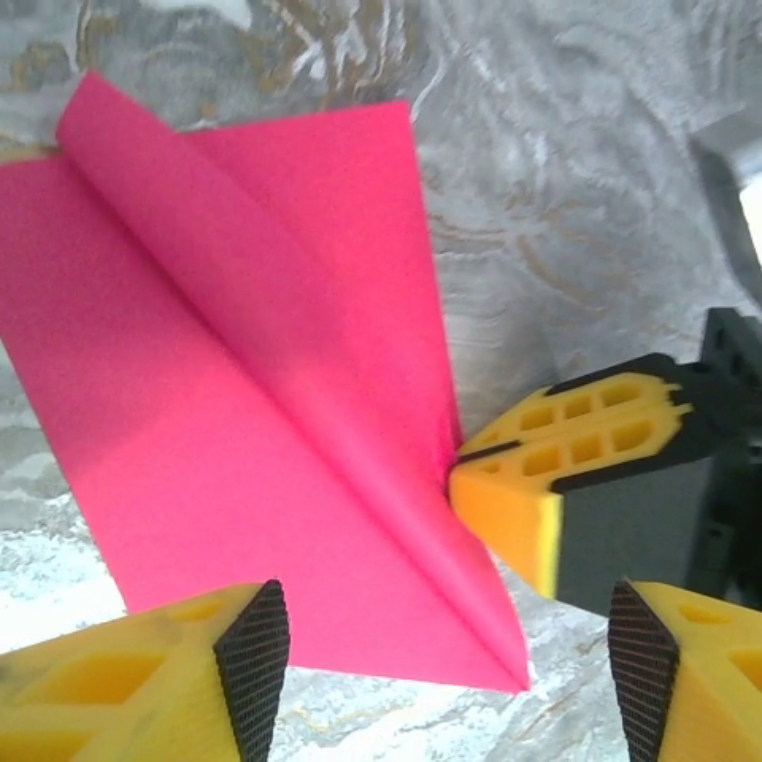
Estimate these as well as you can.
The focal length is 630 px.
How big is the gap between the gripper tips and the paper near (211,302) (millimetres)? It's 76 millimetres.
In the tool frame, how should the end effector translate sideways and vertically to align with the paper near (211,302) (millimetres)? It's 47 millimetres to the left and 32 millimetres up.
